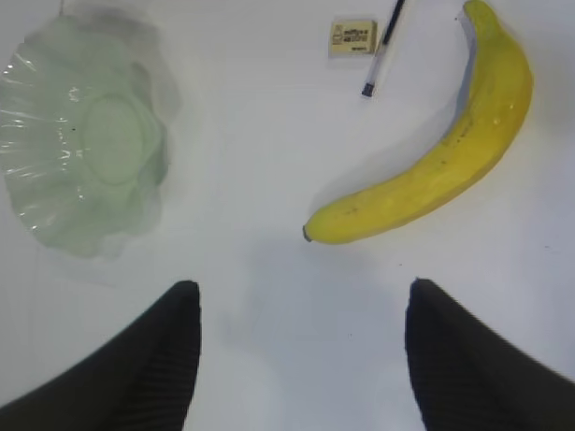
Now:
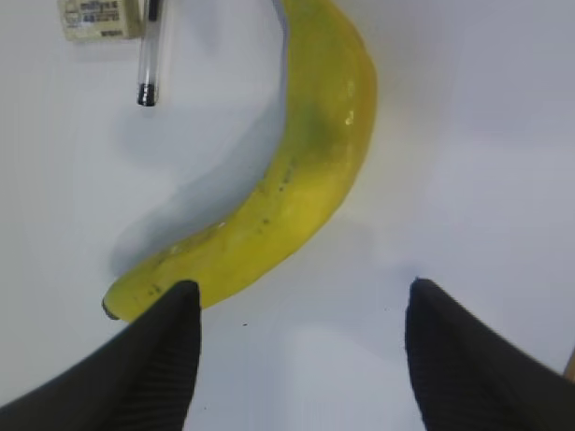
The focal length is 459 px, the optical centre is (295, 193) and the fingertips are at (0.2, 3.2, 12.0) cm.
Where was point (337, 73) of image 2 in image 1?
[509, 76]
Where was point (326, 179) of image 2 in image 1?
[490, 140]
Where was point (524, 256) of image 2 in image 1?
out of view
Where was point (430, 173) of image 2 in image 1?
[560, 162]
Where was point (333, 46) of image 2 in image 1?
[507, 58]
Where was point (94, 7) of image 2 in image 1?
[353, 33]
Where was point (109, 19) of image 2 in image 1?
[360, 40]
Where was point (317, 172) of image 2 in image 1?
[485, 132]
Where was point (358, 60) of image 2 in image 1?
[523, 71]
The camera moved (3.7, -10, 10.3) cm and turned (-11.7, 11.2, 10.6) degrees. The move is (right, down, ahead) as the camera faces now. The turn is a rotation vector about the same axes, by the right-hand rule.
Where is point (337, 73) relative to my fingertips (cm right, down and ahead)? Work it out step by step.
Same point in image 1: (509, 76)
Lens distortion: small
Corrected for the turn = (509, 76) rotated by (11.7, -11.2, -10.6) degrees = (387, -50)
Shift in y = -50 − 73 = -123 px
Pixels from centre = -50 − 193 = -243 px
Depth = (focal length × move down − pixels from centre × move ahead) / shift = (459 × (-10) − (-243) × 10.3) / (-123) = (-4590 − (-2502.9)) / (-123) = -2087.1 / (-123) = 17.0 cm
Right of the camera = (x − centre x) × depth / focal length = (337 − 295) × 17.0 / 459 = 1.6 cm
Down from the camera = (y − centre y) × depth / focal length = (73 − 193) × 17.0 / 459 = -4.4 cm
Offset = (right, down, depth) − fingertips = (1.6, -4.4, 17.0) − (0.2, 3.2, 12.0) = (1.4, -7.6, 5.0) cm
Would the fingertips close on that exact spot? no
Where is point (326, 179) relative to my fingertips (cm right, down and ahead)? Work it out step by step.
Same point in image 1: (490, 140)
Lens distortion: small
Corrected for the turn = (490, 140) rotated by (11.7, -11.2, -10.6) degrees = (377, 21)
Shift in y = 21 − 179 = -158 px
Pixels from centre = 21 − 193 = -172 px
Depth = (focal length × move down − pixels from centre × move ahead) / shift = (459 × (-10) − (-172) × 10.3) / (-158) = (-4590 − (-1771.6)) / (-158) = -2818.4 / (-158) = 17.8 cm
Right of the camera = (x − centre x) × depth / focal length = (326 − 295) × 17.8 / 459 = 1.2 cm
Down from the camera = (y − centre y) × depth / focal length = (179 − 193) × 17.8 / 459 = -0.5 cm
Offset = (right, down, depth) − fingertips = (1.2, -0.5, 17.8) − (0.2, 3.2, 12.0) = (1.0, -3.7, 5.8) cm
Would the fingertips close on that exact spot? no
